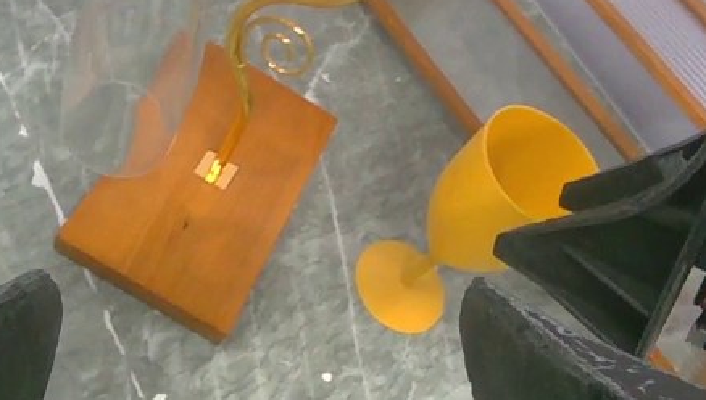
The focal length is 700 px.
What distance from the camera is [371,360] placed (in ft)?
1.574

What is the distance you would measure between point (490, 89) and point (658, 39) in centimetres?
16.0

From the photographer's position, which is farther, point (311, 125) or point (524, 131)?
point (311, 125)

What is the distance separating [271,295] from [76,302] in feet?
0.421

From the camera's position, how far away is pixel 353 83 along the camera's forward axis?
617 millimetres

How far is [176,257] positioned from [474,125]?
1.021 feet

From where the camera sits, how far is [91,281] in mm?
416

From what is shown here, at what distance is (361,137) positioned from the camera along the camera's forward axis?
0.586 metres

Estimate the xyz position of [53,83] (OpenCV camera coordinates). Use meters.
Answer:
(-0.213, -0.083, 0.477)

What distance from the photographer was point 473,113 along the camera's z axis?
63.3 centimetres

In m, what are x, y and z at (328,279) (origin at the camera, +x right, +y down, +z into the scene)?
(-0.019, 0.057, 0.497)

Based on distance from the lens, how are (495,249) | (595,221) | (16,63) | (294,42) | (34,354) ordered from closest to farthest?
(34,354) → (595,221) → (495,249) → (16,63) → (294,42)

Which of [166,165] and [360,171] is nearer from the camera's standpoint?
[166,165]

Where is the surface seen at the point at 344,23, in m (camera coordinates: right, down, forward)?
(-0.010, -0.165, 0.655)

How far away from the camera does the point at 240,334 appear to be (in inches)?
17.50

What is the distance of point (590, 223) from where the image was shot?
0.289 meters

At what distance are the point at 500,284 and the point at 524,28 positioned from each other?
1.025ft

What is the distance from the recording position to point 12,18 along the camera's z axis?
0.489 metres

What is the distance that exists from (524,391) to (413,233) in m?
0.446

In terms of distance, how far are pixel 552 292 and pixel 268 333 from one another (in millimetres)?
205

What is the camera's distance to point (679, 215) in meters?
0.265

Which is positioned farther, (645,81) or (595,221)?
(645,81)

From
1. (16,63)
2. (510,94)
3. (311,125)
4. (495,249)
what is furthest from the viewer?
(510,94)
